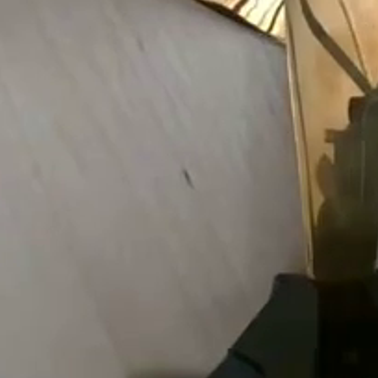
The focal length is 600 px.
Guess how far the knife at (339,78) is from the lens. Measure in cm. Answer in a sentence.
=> The z-distance from the camera to the knife at (339,78) is 8.3 centimeters.
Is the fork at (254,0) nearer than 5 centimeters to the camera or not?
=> no
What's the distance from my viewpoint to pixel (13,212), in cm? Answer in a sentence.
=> Pixel (13,212) sits 10.0 centimeters from the camera.
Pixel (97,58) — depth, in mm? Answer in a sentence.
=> In camera coordinates, pixel (97,58) has a depth of 95 millimeters.
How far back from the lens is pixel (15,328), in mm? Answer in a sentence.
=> The distance between the lens and pixel (15,328) is 102 millimeters.
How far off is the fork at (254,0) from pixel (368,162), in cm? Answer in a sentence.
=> The distance from pixel (368,162) to the fork at (254,0) is 2.9 centimeters.
